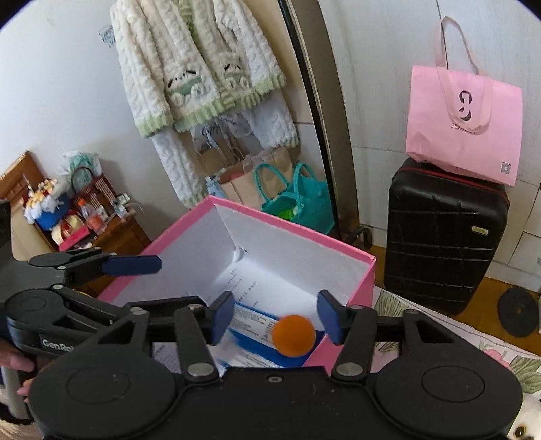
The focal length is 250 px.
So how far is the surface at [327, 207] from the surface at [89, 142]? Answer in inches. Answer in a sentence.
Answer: I'd say 48.3 inches.
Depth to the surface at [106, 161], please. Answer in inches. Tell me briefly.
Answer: Estimated at 42.9 inches.
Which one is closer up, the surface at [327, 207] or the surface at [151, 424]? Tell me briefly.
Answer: The surface at [151, 424], by the look of it.
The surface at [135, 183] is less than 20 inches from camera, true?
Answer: No
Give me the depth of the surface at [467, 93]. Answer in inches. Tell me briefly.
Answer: Roughly 15.5 inches from the viewpoint.
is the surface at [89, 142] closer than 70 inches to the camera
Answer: Yes
